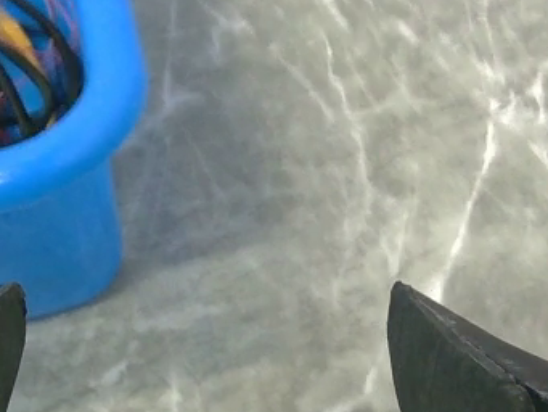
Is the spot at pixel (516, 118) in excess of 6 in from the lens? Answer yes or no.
Yes.
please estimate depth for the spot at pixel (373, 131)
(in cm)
33.7
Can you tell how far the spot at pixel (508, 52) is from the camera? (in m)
0.369
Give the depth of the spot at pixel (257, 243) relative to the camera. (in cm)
29.7
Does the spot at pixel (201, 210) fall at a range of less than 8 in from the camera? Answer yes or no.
No.
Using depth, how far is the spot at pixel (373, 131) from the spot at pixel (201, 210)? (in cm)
10.0
